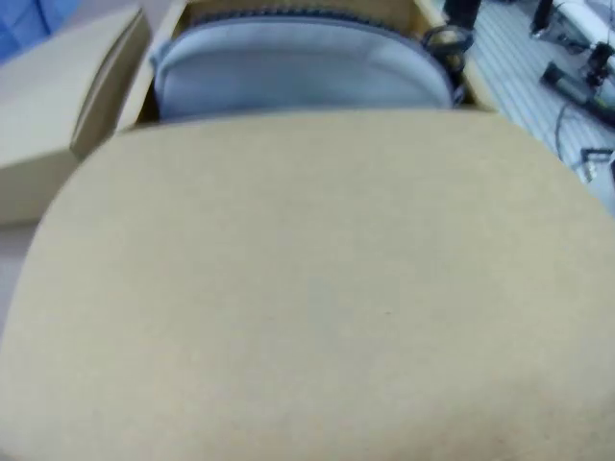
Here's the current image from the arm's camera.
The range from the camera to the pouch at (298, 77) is 201 mm.
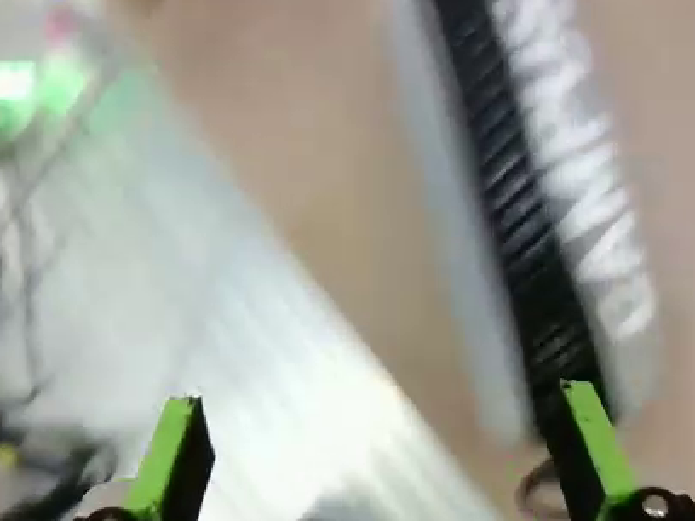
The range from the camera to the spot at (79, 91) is 524 mm.
